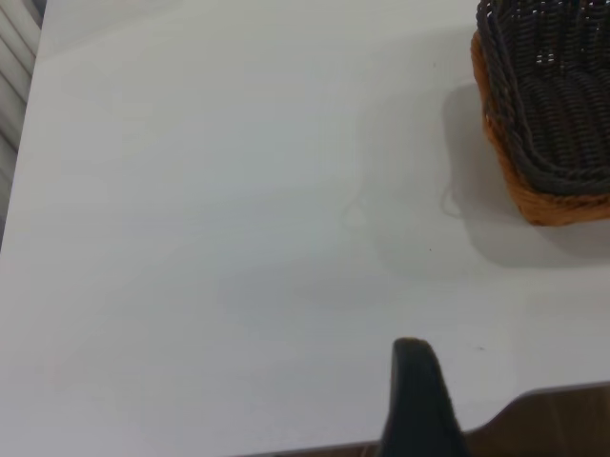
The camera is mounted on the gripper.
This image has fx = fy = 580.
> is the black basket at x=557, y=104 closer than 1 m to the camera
yes
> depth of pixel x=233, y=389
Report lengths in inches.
Close to 19.0 in.
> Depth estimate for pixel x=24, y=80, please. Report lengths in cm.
About 69.4 cm from the camera.
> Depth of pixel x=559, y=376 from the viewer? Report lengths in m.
Its depth is about 0.469 m.
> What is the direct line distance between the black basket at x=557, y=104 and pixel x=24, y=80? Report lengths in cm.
roughly 58.8 cm
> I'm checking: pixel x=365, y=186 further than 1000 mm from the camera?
no
